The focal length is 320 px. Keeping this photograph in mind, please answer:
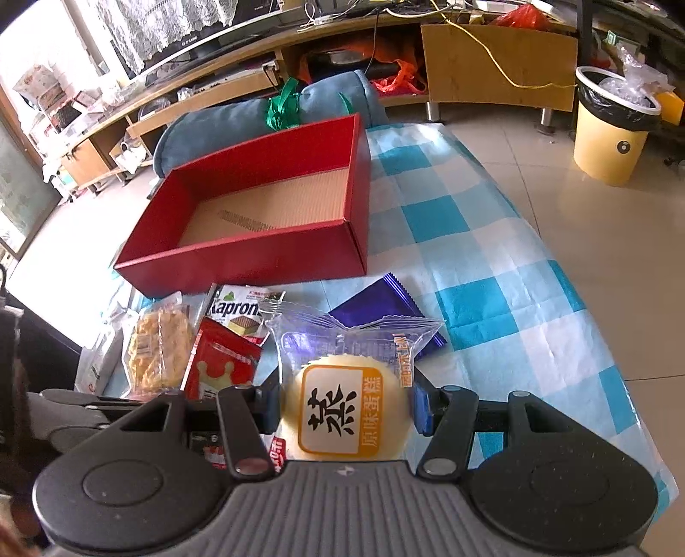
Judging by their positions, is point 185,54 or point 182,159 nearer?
point 182,159

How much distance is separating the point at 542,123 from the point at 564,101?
7.03 inches

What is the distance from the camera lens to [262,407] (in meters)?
0.096

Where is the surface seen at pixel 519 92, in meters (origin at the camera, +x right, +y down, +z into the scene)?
(0.466, -0.551, 0.636)

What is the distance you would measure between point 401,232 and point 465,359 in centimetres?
13.8

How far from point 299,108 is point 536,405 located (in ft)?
1.613

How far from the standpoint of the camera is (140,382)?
23.8 centimetres

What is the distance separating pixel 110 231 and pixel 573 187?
5.473 feet

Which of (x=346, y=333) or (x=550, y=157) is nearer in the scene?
(x=346, y=333)

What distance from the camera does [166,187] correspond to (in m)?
0.380

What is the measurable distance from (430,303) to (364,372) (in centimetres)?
15.8

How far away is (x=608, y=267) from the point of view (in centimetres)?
51.5

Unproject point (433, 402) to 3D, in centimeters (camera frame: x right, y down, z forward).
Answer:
(2.8, 3.4, 9.7)

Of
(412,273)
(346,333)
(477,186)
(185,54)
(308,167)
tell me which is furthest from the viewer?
(185,54)

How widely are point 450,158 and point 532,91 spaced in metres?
0.604

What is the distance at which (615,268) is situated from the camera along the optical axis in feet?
1.667

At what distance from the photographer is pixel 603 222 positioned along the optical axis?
0.574m

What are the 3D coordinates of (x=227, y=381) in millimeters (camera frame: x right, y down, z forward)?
(-83, 59, 207)

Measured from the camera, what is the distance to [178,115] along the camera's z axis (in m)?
0.861

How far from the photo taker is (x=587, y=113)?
1.760ft

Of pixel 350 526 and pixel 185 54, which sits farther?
pixel 185 54

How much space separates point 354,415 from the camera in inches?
4.17

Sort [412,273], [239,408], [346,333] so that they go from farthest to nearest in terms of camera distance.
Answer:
[412,273] > [346,333] > [239,408]
